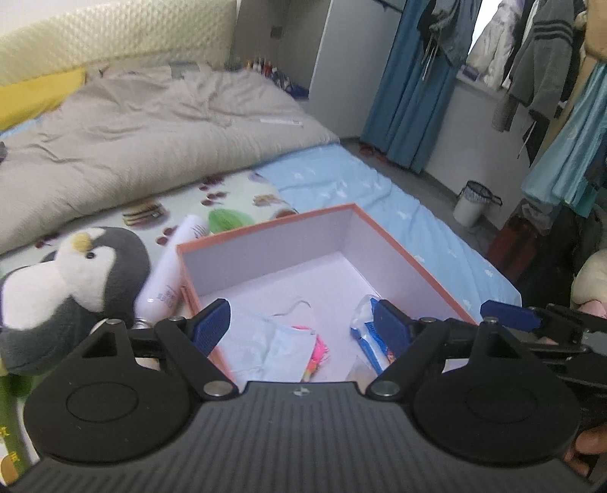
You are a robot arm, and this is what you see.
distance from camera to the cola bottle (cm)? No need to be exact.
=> I don't see any cola bottle in this image.
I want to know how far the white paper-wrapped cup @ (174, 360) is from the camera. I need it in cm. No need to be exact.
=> I can't answer that: there isn't a white paper-wrapped cup in the photo.
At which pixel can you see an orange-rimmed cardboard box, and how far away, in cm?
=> (398, 250), 42 centimetres
